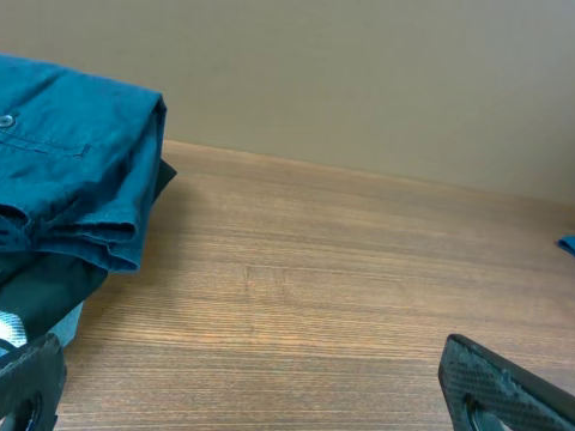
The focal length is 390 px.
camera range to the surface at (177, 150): 0.556 m
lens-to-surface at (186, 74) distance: 0.531 m
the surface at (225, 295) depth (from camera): 0.339 m
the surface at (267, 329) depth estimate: 0.319 m
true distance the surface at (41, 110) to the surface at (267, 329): 0.262 m
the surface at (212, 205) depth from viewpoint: 0.458 m
